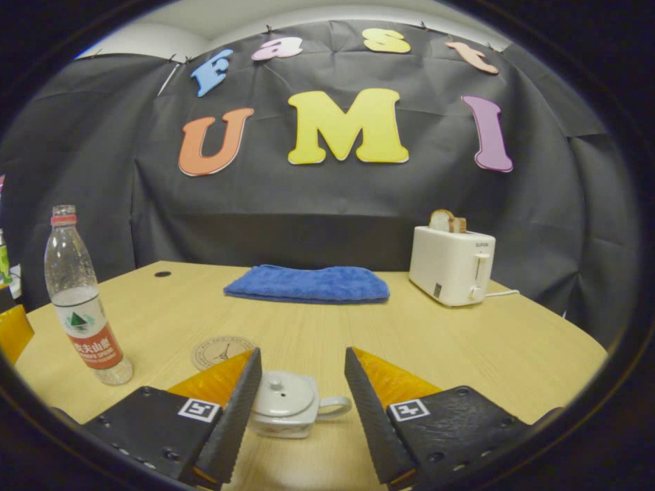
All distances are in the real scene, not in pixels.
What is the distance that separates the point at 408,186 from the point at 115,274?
3.992 feet

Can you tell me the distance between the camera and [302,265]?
677 millimetres

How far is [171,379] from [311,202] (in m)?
0.590

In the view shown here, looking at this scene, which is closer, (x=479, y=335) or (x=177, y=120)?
(x=479, y=335)

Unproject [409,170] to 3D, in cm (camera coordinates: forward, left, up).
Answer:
(58.8, -24.3, 24.6)

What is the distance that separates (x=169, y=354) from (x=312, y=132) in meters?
0.737

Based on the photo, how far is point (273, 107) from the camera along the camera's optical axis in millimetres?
645

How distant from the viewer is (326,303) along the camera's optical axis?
0.447 m

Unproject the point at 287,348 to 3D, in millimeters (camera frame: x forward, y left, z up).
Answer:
(281, 53, -164)

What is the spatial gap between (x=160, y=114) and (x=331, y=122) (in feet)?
2.949

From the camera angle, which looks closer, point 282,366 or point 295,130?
point 282,366

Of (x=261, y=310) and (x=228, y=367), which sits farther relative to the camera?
(x=261, y=310)

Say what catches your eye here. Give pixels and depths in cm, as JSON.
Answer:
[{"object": "teapot", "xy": [288, 413], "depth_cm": 10.1}, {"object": "coaster", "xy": [221, 351], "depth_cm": 24.2}]

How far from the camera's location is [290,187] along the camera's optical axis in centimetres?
64.9

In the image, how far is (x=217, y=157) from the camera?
675 mm

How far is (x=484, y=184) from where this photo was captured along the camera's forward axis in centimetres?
53.5

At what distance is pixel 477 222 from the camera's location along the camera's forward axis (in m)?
0.576

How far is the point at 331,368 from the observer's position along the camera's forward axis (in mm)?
240
